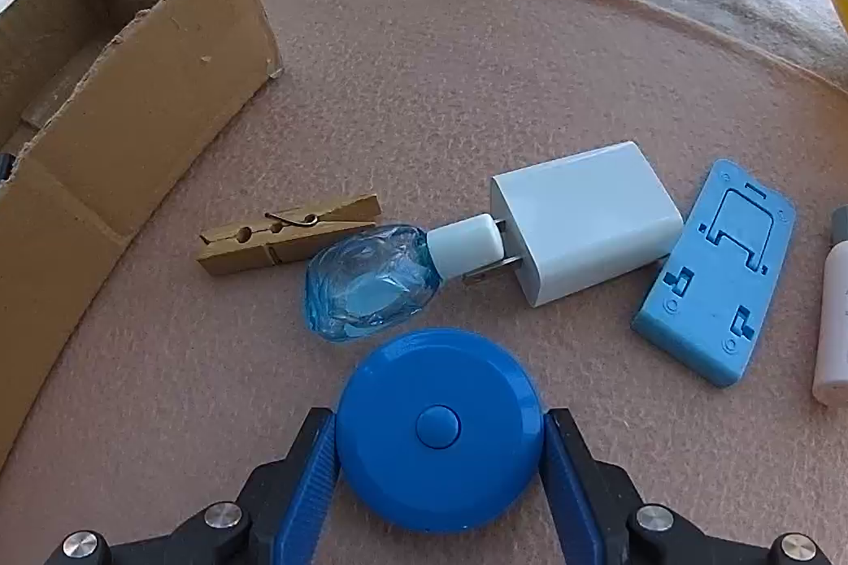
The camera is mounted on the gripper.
Picture this frame reflected across its horizontal center line. On which side of the round blue tape measure @ [441, 417], right or left, does the wooden clothespin @ [279, 237] land? Left
Sweeping your eyes across this photo in one direction, from which side, right or left, should you start so that the wooden clothespin @ [279, 237] is seen before the round blue tape measure @ [441, 417]? Left
